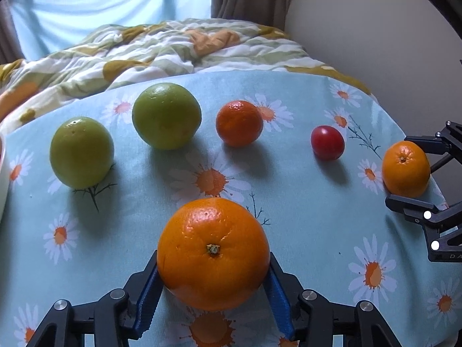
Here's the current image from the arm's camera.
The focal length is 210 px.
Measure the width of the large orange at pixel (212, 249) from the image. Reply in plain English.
About 5.3cm, judging by the image.
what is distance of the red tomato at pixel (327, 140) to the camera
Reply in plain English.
The camera is 14.8cm from the red tomato at pixel (327, 140).
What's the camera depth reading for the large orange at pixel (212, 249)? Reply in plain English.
The camera is 8.4cm from the large orange at pixel (212, 249).
